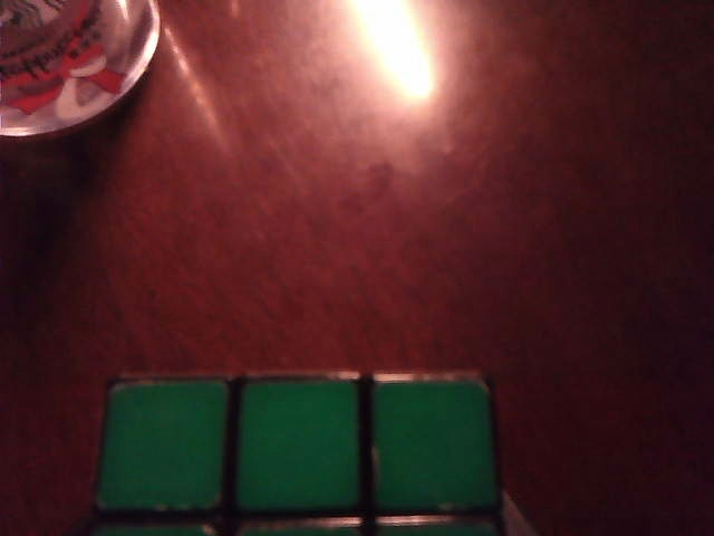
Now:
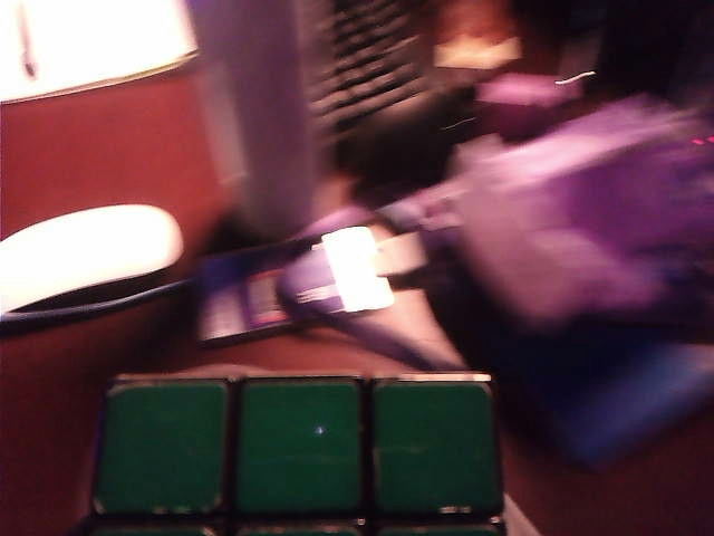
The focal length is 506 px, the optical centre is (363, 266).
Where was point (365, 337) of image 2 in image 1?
out of view
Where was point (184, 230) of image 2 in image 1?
out of view
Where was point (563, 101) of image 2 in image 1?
out of view
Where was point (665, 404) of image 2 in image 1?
out of view
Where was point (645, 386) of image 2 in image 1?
out of view
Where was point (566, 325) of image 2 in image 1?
out of view
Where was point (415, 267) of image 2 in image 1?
out of view
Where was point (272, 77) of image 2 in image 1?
out of view
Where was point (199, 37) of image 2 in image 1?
out of view
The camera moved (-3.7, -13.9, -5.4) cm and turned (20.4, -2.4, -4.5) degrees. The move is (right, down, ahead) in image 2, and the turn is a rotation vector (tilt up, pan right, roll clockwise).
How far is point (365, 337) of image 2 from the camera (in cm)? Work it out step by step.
Match in image 1: out of view, so can't triangulate
Estimated depth ≈ 29.5 cm
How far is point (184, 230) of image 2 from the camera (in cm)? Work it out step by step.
Match in image 1: out of view, so can't triangulate
Estimated depth ≈ 34.4 cm
